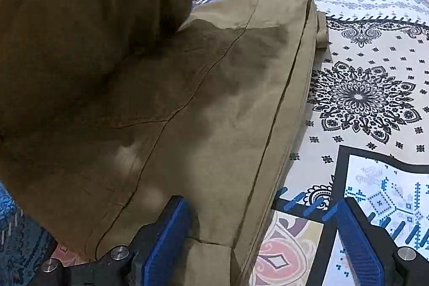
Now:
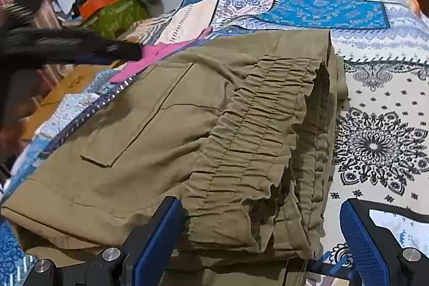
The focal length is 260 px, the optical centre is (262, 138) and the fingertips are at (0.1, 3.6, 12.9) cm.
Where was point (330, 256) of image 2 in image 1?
[304, 197]
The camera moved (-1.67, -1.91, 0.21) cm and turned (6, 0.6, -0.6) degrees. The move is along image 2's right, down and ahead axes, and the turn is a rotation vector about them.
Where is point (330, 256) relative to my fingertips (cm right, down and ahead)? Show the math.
In image 1: (304, 197)
Lens distortion: too large to triangulate
Depth ≈ 12.9 cm
Right of the camera ≈ 3.8 cm
Down from the camera ≈ 6.5 cm
Offset = (right, down, depth) - fingertips = (3.8, 6.5, 12.9) - (0.1, 3.6, 12.9) = (3.7, 2.9, 0.0) cm
Between the fingers? no
